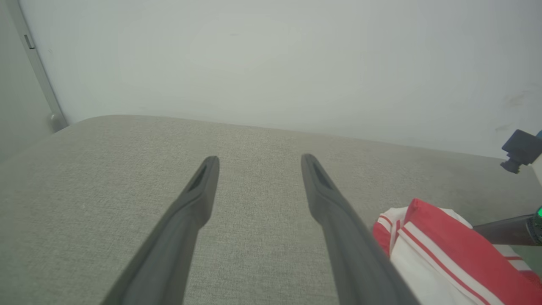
Question: I need to know if the surface at (x=421, y=40) is closer than 95 cm to the camera.
[1] No
[2] Yes
Answer: [2] Yes

Question: Guess how far the surface at (x=307, y=117) is from the lens.
[1] 40 cm
[2] 149 cm
[3] 62 cm
[4] 96 cm
Answer: [3] 62 cm

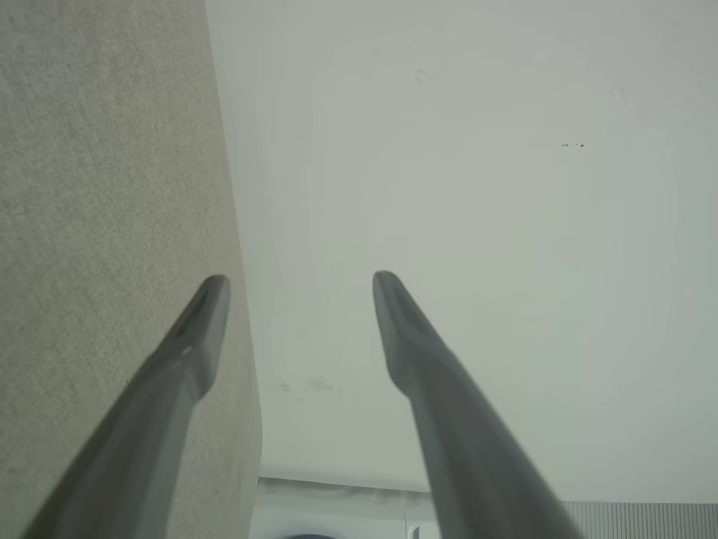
Question: I need to know if the surface at (x=331, y=348) is closer than 200 cm to the camera.
[1] No
[2] Yes
Answer: [2] Yes

Question: Guess how far the surface at (x=256, y=198) is from the lens.
[1] 64 cm
[2] 102 cm
Answer: [1] 64 cm

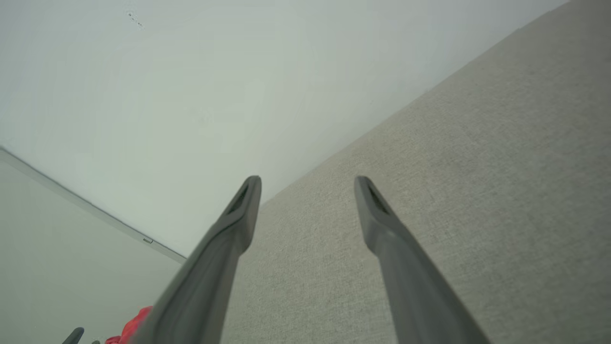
Question: I need to know if the surface at (x=314, y=259) is closer than 12 cm to the camera.
[1] Yes
[2] No
Answer: [2] No

Question: Guess how far the surface at (x=479, y=230) is from the lens.
[1] 30 cm
[2] 18 cm
Answer: [2] 18 cm

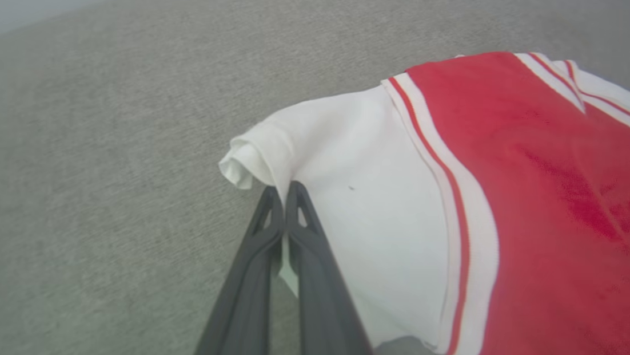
Question: I need to know if the surface at (x=486, y=82) is closer than 30 cm to the camera.
[1] Yes
[2] No
Answer: [1] Yes

Question: Guess how far the surface at (x=606, y=262) is from the lens.
[1] 22 cm
[2] 14 cm
Answer: [2] 14 cm

